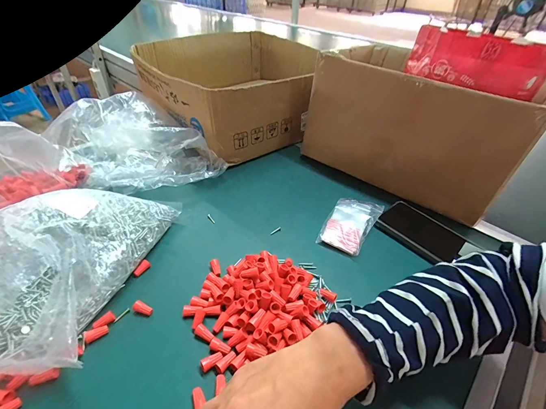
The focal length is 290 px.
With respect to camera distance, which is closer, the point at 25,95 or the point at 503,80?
the point at 503,80

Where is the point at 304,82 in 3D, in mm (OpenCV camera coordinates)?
(63, -244, 568)

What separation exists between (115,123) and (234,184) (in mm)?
288

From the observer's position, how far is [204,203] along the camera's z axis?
1.627ft

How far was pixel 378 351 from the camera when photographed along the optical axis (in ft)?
0.704

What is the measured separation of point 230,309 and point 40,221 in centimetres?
24.3

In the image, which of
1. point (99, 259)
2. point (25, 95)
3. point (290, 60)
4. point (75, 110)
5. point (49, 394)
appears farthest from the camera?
point (25, 95)

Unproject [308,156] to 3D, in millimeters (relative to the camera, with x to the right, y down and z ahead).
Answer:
(76, -101, 607)

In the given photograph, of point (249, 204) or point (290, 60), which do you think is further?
point (290, 60)

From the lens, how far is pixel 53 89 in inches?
77.55

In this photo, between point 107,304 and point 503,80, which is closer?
point 107,304

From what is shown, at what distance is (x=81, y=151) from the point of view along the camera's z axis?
0.545 metres

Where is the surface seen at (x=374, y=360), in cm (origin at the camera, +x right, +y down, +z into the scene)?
(7.6, 11.7, 21.4)

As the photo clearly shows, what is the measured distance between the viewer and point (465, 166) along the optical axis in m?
0.600

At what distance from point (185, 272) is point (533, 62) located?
0.555m

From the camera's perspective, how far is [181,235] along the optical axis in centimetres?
44.3

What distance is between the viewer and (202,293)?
35.5cm

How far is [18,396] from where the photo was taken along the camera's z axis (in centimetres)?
26.8

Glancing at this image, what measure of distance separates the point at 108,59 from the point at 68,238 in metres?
1.238

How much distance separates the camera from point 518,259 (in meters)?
0.242

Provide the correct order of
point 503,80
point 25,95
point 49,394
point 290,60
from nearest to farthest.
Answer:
point 49,394
point 503,80
point 290,60
point 25,95

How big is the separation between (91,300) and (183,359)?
0.430 feet

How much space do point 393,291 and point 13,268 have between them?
1.150ft
